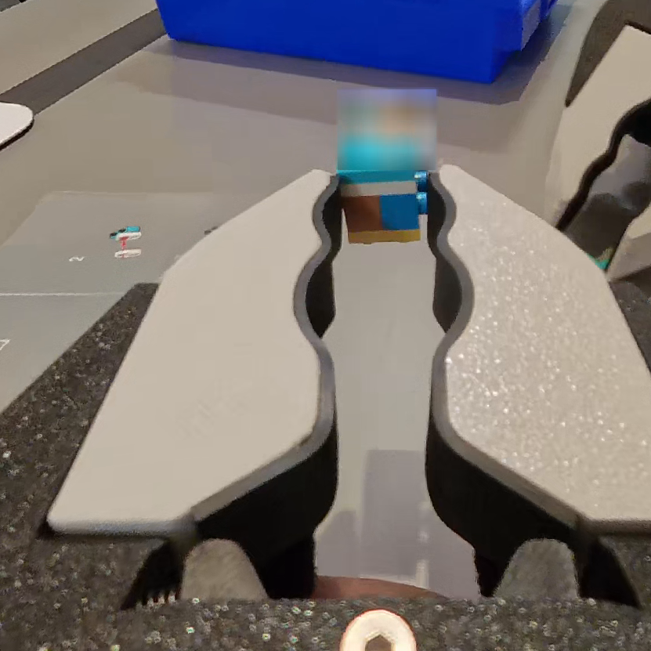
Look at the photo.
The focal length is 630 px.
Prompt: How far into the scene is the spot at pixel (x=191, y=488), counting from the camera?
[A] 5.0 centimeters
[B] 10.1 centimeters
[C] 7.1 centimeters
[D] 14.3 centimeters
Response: C

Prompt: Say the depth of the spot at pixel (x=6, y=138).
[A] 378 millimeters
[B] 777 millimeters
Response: A

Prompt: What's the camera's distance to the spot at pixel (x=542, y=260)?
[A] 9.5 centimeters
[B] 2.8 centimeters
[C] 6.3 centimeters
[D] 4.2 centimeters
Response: A

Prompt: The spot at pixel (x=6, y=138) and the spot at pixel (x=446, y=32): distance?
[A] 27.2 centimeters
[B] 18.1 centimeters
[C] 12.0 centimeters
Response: A

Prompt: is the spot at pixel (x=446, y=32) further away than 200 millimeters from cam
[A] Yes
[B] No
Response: A

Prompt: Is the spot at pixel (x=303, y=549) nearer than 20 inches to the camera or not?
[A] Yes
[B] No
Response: A

